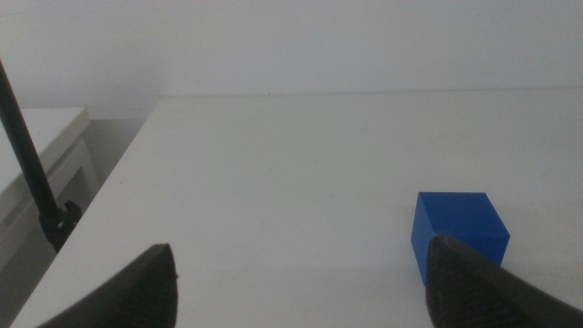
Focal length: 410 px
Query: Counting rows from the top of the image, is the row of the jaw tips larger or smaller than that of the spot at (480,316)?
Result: Smaller
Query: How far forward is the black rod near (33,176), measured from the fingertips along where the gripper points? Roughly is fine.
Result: 30 cm
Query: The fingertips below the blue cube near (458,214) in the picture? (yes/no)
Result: Yes
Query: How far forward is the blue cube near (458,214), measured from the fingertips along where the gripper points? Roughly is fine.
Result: 17 cm
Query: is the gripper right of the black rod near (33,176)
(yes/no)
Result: Yes
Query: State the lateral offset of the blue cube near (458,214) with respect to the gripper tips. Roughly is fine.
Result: Right by 12 cm
